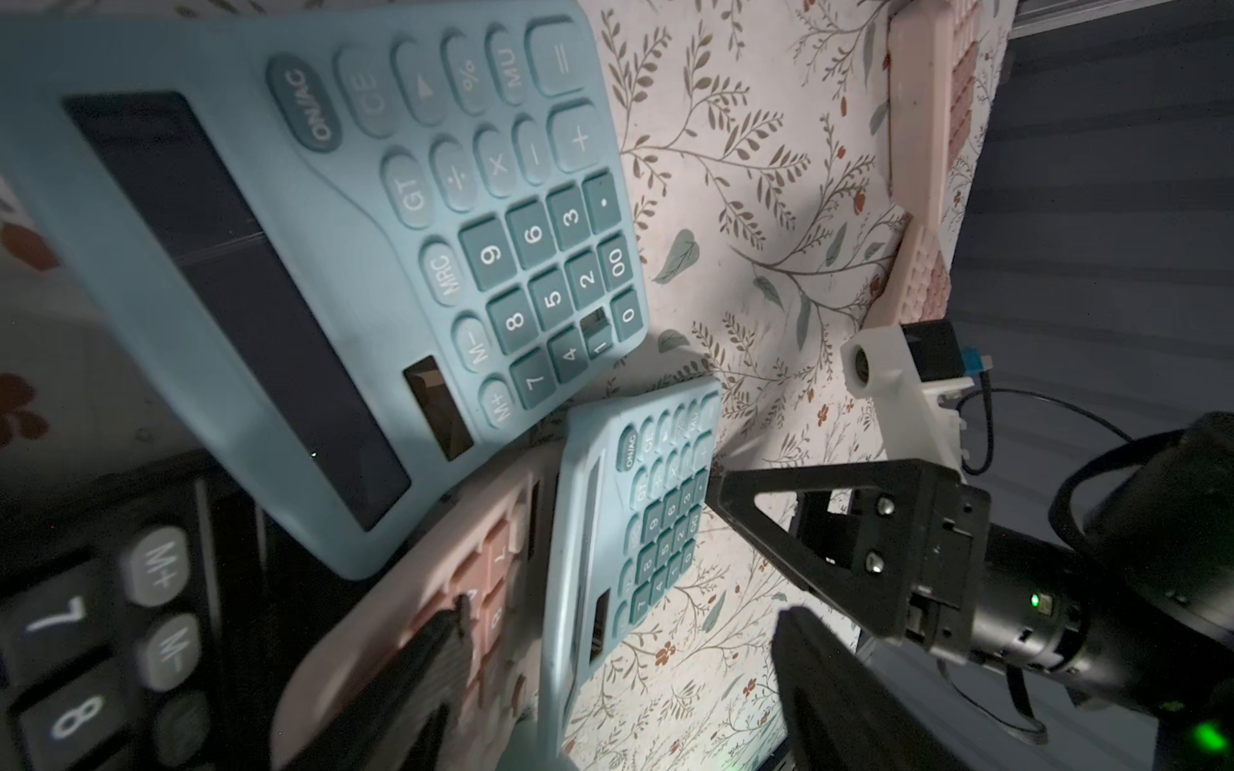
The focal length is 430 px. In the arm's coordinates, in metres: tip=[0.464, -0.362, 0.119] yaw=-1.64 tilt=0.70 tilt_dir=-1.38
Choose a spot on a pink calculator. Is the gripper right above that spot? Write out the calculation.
Pink calculator: pixel (482, 555)
Where the gripper would land: (513, 522)
Error right in the image ≈ -0.014 m
Error up in the image ≈ 0.002 m
Image right, in the arm's axes = (cos(yaw), sin(yaw)) = (cos(-1.64), sin(-1.64)) = (-0.069, -0.998)
Image up, in the arm's axes = (-sin(yaw), cos(yaw)) = (0.998, -0.069)
Move = error right × image right + error up × image up = -0.014 × (-0.069, -0.998) + 0.002 × (0.998, -0.069) = (0.003, 0.014) m
Goal = tip + move = (0.464, -0.362) + (0.003, 0.014) = (0.467, -0.348) m
Distance to move = √(0.003² + 0.014²) = 0.014 m
Lined up (within 0.02 m)? 0.014 < 0.02, so yes
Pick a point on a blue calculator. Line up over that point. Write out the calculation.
Blue calculator: pixel (640, 445)
Where the gripper would land: (513, 522)
Error right in the image ≈ 0.060 m
Error up in the image ≈ 0.003 m
Image right, in the arm's axes = (cos(yaw), sin(yaw)) = (cos(-1.64), sin(-1.64)) = (-0.069, -0.998)
Image up, in the arm's axes = (-sin(yaw), cos(yaw)) = (0.998, -0.069)
Move = error right × image right + error up × image up = 0.060 × (-0.069, -0.998) + 0.003 × (0.998, -0.069) = (-0.001, -0.060) m
Goal = tip + move = (0.464, -0.362) + (-0.001, -0.060) = (0.463, -0.422) m
Distance to move = √((-0.001)² + (-0.060)²) = 0.060 m
Lined up before the move (within 0.02 m)? 0.060 ≥ 0.02, so no
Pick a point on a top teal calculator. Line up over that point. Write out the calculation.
Top teal calculator: pixel (328, 202)
Where the gripper would land: (513, 522)
Error right in the image ≈ -0.032 m
Error up in the image ≈ 0.085 m
Image right, in the arm's axes = (cos(yaw), sin(yaw)) = (cos(-1.64), sin(-1.64)) = (-0.069, -0.998)
Image up, in the arm's axes = (-sin(yaw), cos(yaw)) = (0.998, -0.069)
Move = error right × image right + error up × image up = -0.032 × (-0.069, -0.998) + 0.085 × (0.998, -0.069) = (0.087, 0.026) m
Goal = tip + move = (0.464, -0.362) + (0.087, 0.026) = (0.551, -0.336) m
Distance to move = √(0.087² + 0.026²) = 0.091 m
Lined up before the move (within 0.02 m)? 0.091 ≥ 0.02, so no
